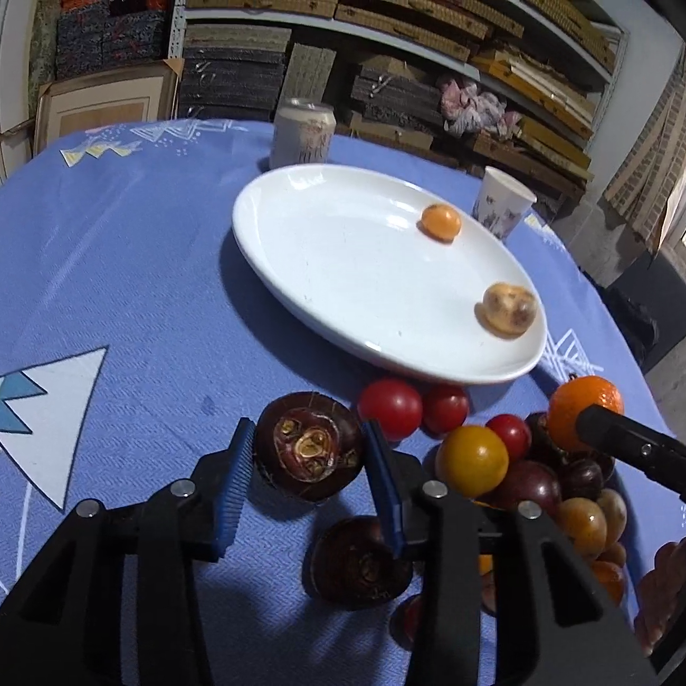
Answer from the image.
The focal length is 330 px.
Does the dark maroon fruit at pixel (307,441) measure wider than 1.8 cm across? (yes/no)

Yes.

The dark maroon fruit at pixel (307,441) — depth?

It's roughly 10.6 cm from the lens.

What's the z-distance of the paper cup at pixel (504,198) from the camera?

Approximately 28.6 cm.

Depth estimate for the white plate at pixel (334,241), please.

24.6 cm or so.

